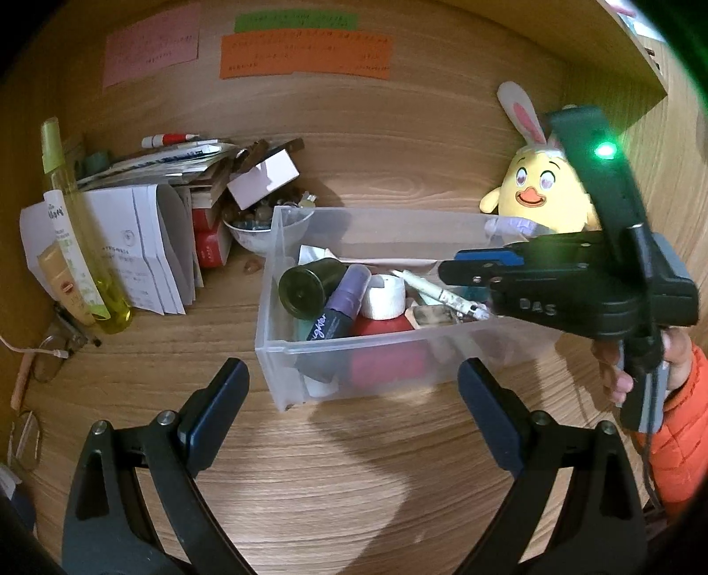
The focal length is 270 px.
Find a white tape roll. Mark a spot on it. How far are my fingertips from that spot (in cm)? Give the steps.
Where the fingertips would meet: pixel (353, 357), depth ≈ 13.1 cm
White tape roll: pixel (384, 302), depth ≈ 20.8 cm
Forward = object depth - fingertip depth = 20.8 - 13.1 = 7.7 cm
Right of the fingertips ≈ 2.4 cm
Down from the fingertips ≈ -2.2 cm
Distance = sqrt(forward^2 + right^2 + down^2) = sqrt(7.7^2 + 2.4^2 + (-2.2)^2) = 8.4 cm
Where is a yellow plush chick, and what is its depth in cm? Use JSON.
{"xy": [542, 190], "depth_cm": 28.1}
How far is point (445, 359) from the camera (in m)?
0.168
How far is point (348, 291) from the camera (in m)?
0.190
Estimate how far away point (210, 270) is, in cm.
28.6
